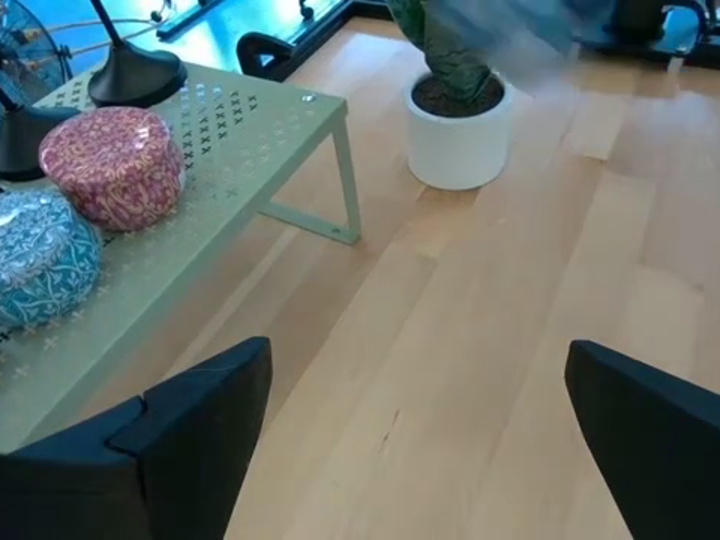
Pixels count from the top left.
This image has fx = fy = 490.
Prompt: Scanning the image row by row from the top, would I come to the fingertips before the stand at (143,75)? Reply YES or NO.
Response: NO

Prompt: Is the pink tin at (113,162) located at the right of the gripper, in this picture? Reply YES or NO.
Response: NO

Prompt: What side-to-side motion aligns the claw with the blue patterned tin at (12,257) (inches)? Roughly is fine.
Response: left 6 inches

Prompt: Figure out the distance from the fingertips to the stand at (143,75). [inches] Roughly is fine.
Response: 12 inches

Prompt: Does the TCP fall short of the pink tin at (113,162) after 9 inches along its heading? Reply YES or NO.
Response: NO

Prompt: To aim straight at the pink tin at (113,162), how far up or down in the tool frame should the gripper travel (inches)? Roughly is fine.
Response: up 1 inch

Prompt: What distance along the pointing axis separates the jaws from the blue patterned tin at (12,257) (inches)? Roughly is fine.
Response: 4 inches

